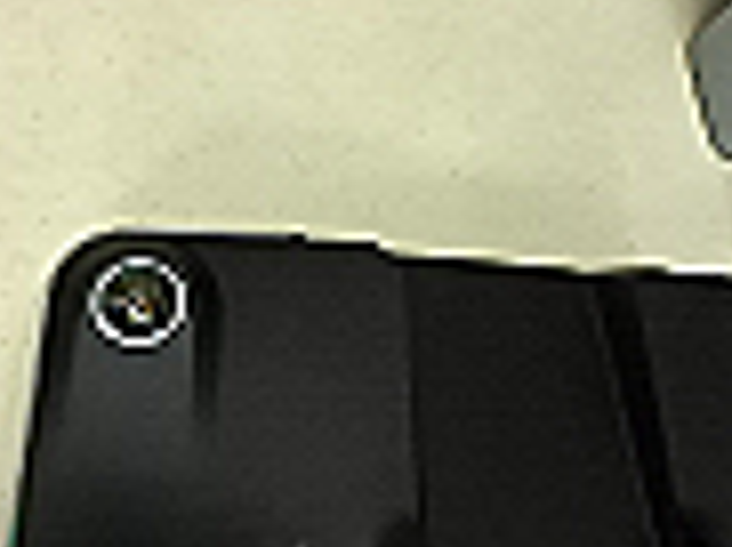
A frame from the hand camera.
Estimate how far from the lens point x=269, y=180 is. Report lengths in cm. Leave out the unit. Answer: 80.1
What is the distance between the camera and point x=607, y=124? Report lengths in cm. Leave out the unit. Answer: 95.5
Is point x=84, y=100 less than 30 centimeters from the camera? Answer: No
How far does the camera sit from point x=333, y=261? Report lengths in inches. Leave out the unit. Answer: 19.5
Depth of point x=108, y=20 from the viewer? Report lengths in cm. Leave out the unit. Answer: 79.7
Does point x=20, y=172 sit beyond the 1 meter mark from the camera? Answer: No
